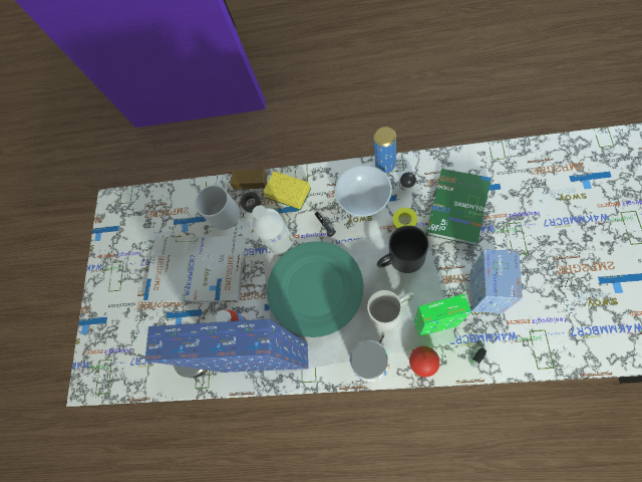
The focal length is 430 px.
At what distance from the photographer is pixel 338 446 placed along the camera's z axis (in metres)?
1.65

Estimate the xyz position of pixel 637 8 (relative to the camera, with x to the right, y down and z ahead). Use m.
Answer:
(1.563, -1.147, 2.109)

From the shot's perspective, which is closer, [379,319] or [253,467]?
[379,319]

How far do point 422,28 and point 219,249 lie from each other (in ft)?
6.02

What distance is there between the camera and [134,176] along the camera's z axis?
2.23 m

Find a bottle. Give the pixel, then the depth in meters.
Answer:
[272, 230], 0.938 meters

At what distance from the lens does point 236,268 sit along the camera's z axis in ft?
3.46

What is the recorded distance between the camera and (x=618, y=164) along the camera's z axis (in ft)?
3.33

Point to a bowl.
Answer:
(363, 190)

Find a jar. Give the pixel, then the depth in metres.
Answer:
[369,360], 0.826 metres

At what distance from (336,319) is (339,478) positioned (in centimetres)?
95.1

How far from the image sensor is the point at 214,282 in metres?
1.05

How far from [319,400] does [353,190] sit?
0.99 m

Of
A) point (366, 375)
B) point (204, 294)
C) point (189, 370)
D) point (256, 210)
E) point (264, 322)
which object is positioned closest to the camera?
point (264, 322)

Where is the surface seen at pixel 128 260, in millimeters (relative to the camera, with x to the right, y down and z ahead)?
(-508, 52, 1129)

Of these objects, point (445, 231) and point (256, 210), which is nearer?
point (256, 210)

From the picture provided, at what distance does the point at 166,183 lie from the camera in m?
1.20

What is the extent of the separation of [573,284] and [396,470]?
1.03m

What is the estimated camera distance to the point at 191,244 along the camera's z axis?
1098 mm

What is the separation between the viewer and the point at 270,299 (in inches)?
40.09

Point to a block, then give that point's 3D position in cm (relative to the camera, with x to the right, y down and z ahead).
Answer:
(249, 179), at (-18.8, -16.2, 112.0)
